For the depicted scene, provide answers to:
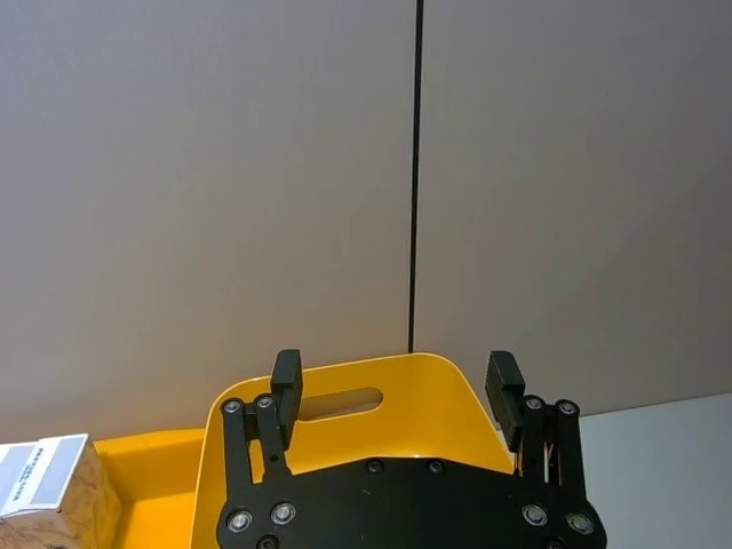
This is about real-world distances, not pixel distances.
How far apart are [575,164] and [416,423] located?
26.5 cm

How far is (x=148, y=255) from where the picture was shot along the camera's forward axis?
304 mm

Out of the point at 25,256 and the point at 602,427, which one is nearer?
the point at 25,256

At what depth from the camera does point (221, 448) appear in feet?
1.125

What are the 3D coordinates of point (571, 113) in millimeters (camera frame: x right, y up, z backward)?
(135, 107, -296)

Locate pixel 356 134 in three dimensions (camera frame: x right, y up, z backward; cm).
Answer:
(-0.7, 8.8, -28.3)

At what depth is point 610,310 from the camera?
1.310ft

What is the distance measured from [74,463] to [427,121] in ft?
1.115

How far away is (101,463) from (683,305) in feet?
1.711

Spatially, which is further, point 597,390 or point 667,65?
point 597,390

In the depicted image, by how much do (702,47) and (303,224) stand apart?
0.925ft

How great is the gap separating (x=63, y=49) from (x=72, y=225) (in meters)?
0.105

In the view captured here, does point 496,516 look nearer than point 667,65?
Yes

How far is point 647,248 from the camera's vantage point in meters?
0.368

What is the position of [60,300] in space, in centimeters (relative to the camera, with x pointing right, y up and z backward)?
(-21.5, -1.8, -31.1)

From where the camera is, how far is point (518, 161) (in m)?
0.309

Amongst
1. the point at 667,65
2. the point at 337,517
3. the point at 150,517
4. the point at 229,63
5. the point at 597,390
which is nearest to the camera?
the point at 337,517

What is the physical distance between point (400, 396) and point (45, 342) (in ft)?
0.938

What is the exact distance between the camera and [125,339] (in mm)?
337

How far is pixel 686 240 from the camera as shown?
0.369 metres

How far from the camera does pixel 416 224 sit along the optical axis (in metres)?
0.324

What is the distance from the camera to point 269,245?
31.4 centimetres

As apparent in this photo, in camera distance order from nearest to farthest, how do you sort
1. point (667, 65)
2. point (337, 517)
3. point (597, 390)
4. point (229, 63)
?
point (337, 517) < point (229, 63) < point (667, 65) < point (597, 390)
